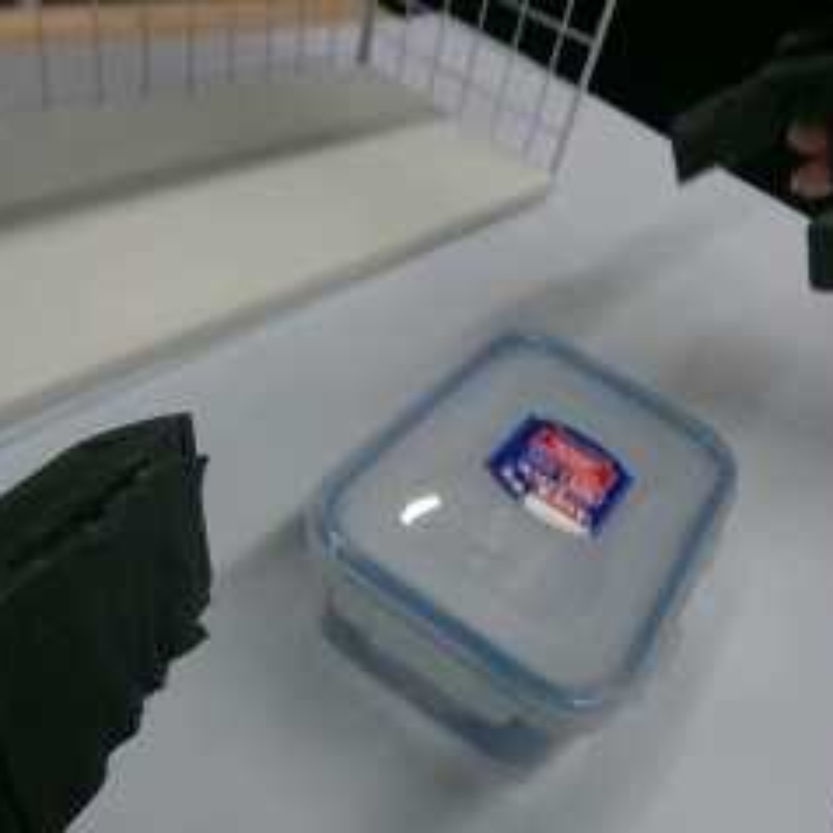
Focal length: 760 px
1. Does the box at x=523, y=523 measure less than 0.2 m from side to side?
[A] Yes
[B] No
A
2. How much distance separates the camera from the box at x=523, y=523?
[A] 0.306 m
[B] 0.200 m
B
